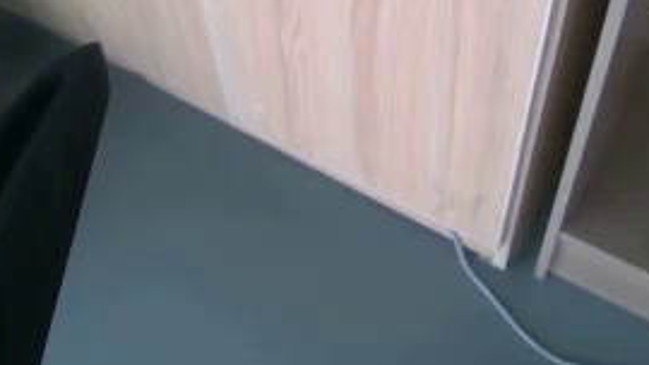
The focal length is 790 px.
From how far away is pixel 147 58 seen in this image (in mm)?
1108

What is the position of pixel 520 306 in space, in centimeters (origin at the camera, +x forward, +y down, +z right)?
(103.9, 15.9, 25.6)

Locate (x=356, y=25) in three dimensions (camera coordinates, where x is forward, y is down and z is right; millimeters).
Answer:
(815, -164, 37)

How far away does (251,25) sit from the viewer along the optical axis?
35.79 inches

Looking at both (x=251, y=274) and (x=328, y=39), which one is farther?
(x=251, y=274)

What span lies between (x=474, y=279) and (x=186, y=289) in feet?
1.25

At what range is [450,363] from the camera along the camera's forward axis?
1.01 meters

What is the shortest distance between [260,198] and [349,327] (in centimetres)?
22.4

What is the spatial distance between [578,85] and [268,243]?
0.47 metres

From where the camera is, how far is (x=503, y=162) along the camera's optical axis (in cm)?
86.1

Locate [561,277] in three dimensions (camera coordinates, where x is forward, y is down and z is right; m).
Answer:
(1.055, 0.125, 0.315)

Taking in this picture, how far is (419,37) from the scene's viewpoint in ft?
2.55

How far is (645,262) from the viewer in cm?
94.5

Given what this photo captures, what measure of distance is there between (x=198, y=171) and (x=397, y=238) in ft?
1.00

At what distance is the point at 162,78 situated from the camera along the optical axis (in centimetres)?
112.3

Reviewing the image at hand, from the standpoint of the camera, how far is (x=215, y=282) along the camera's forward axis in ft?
3.50

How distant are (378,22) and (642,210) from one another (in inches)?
16.99

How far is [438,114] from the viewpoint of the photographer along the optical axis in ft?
2.79

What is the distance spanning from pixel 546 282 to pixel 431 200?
0.665 feet
